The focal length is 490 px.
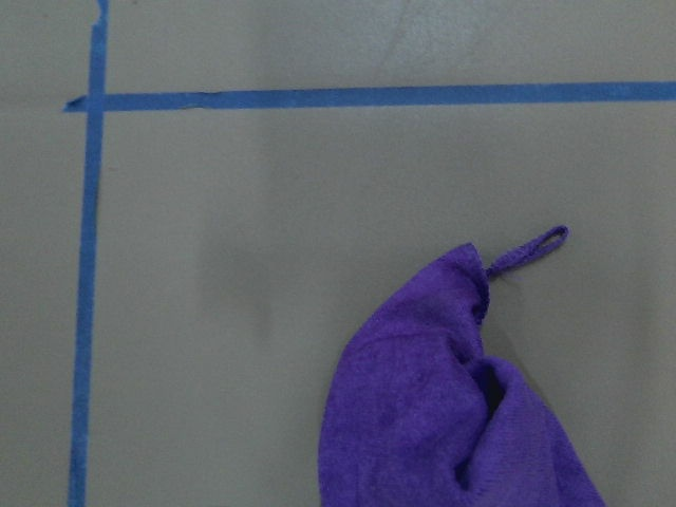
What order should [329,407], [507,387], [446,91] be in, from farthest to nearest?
[446,91], [329,407], [507,387]

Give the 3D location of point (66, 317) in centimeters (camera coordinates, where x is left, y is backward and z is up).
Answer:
(15.2, -27.1, -3.6)

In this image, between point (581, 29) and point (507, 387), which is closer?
point (507, 387)

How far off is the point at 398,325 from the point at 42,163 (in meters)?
0.22

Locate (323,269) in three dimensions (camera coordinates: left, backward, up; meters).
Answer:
(0.008, -0.259, -0.010)

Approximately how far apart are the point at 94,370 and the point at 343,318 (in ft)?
0.46

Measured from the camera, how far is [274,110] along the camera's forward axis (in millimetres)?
265

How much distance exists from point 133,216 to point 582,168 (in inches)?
9.42

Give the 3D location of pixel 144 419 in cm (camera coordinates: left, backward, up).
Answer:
(10.6, -26.5, -9.1)

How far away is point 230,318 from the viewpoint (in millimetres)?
263

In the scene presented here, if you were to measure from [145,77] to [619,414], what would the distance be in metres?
0.31

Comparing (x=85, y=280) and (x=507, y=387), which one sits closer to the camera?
(x=507, y=387)

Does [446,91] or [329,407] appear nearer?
[329,407]

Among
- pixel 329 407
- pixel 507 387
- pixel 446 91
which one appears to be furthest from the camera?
pixel 446 91

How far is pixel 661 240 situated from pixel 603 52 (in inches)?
3.95

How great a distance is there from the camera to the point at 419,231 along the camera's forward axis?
25.5 centimetres

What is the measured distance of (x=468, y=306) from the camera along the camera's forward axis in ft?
0.76

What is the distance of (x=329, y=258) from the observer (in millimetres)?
259

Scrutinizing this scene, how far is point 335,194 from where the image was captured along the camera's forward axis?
0.26 m

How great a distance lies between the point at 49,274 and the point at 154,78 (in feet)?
0.41

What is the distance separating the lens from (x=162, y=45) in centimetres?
27.2

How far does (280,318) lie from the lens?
26.0cm

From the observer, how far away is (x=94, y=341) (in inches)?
10.59
